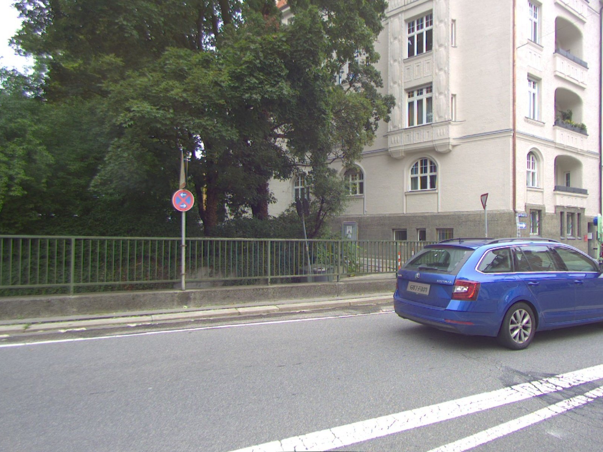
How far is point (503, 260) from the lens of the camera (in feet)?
21.2

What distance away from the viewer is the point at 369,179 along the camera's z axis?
23622 millimetres

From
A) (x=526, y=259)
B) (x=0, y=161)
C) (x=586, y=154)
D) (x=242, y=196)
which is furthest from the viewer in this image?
(x=586, y=154)

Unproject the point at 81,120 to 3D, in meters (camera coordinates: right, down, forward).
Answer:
(-6.55, -3.04, 11.59)

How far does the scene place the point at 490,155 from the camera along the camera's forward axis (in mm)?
18704

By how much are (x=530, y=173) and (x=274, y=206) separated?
17.8 m

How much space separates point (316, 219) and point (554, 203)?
14.5 metres

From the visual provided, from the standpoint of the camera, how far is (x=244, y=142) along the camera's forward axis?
1492 cm

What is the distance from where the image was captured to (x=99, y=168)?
12499mm

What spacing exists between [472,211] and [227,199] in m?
12.6

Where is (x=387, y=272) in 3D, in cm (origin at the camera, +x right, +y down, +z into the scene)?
(128, 66, 542)

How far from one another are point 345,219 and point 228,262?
39.6 feet

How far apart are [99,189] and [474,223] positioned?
17.0m

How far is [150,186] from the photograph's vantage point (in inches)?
501

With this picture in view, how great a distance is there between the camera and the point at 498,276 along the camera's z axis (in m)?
4.75

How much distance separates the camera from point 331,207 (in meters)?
14.7

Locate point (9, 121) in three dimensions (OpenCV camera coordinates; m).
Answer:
(-7.70, -2.66, 10.37)

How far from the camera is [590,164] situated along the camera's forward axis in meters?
22.7

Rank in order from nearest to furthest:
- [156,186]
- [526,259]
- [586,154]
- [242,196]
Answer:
1. [526,259]
2. [156,186]
3. [242,196]
4. [586,154]

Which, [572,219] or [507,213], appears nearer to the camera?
[507,213]

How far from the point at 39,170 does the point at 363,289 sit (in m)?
9.64

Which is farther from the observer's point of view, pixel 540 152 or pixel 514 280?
pixel 540 152

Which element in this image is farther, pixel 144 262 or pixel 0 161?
pixel 144 262
